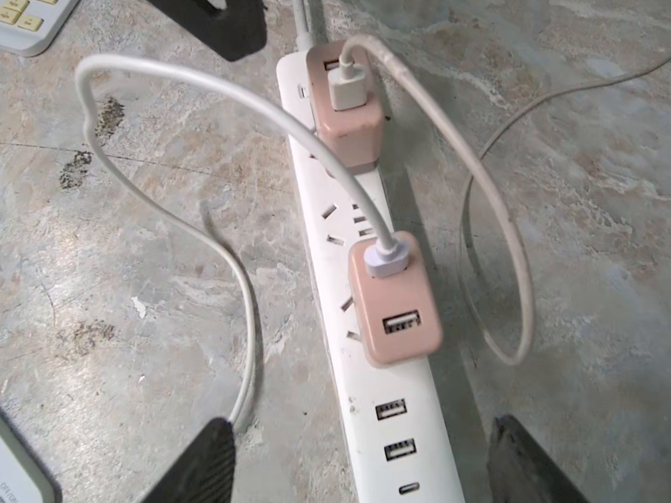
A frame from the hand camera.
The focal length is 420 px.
Does the white power strip sit on the left-hand side of the gripper in this picture? Yes or no?
=> No.
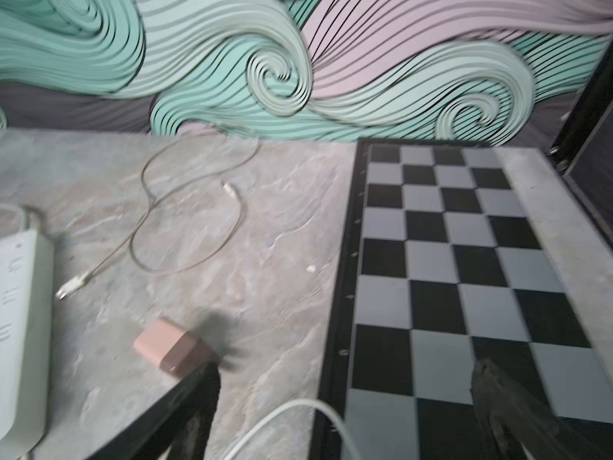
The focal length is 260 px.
Does the small connector @ 76,281 sit on the left-hand side of the gripper in this picture? Yes or no?
=> Yes.
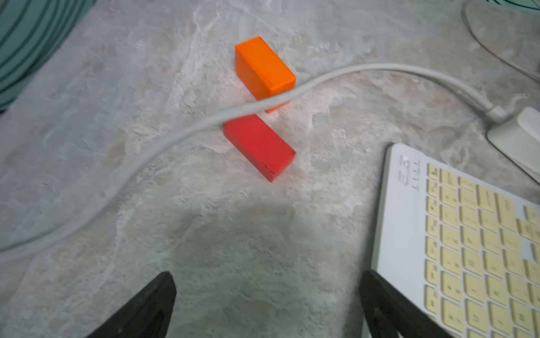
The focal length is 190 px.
Does the red block sit on the left-hand side of the gripper in this picture? Yes or no?
=> Yes.
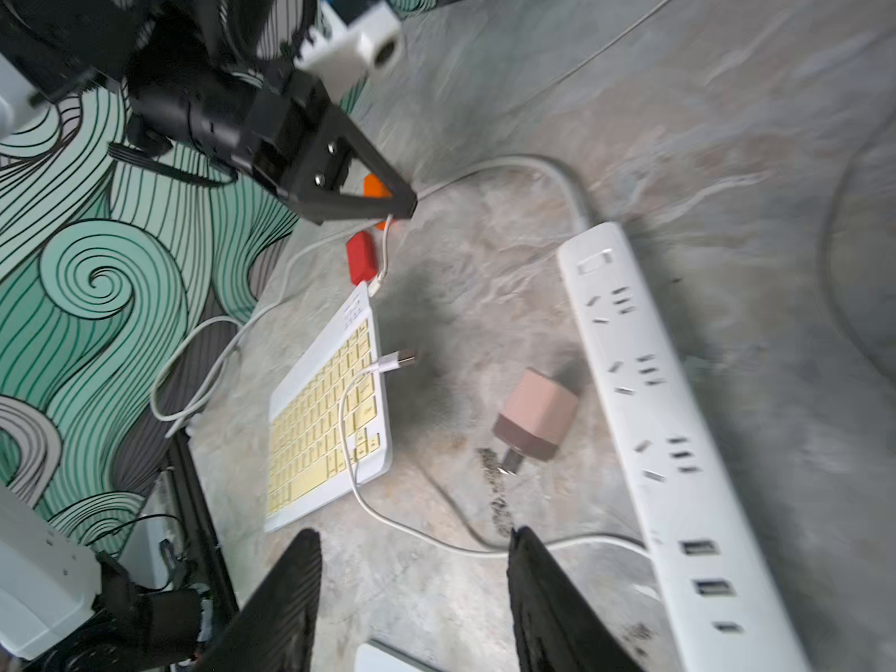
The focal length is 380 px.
Does the power strip @ 734,633 sit on the left-hand side of the gripper in this picture? Yes or no?
=> No.
